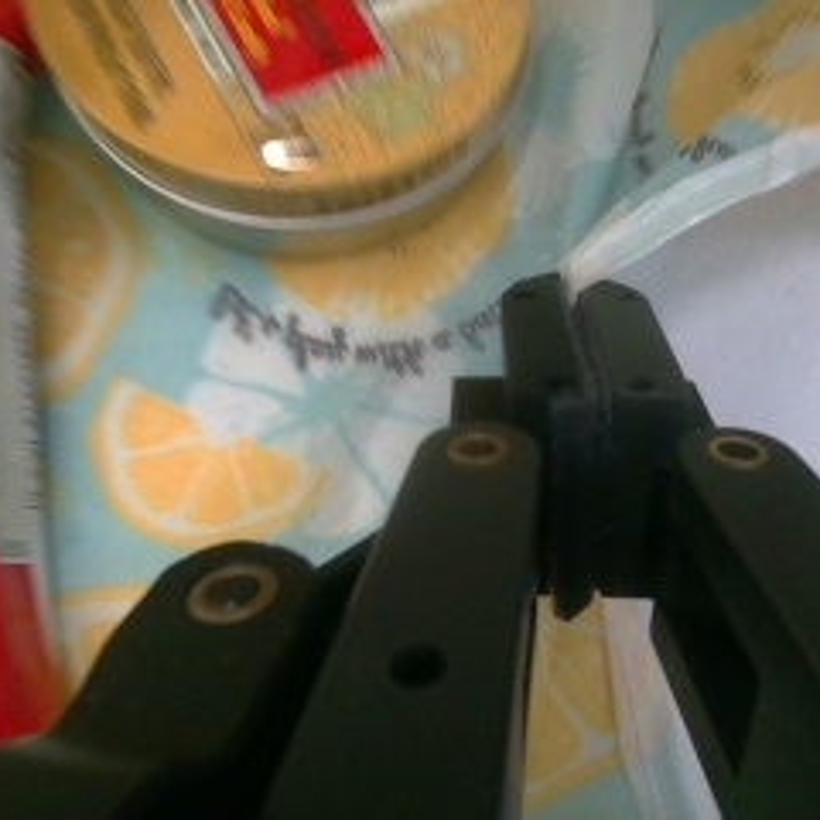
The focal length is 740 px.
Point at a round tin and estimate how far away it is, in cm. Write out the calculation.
Position in the image: (302, 114)
Endpoints: (83, 126), (503, 126)
Span in the image = 503 − 83 = 420 px
Physical span ≈ 5.9 cm
Depth = focal length × physical span / span in the image = 740 × 5.9 / 420 = 10.4 cm
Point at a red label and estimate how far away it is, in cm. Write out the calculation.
Position in the image: (302, 42)
Endpoints: (237, 51), (380, 51)
Span in the image = 380 − 237 = 143 px
Physical span ≈ 2.0 cm
Depth = focal length × physical span / span in the image = 740 × 2.0 / 143 = 10.3 cm
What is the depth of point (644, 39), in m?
0.14
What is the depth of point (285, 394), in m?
0.11
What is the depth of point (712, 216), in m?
0.12
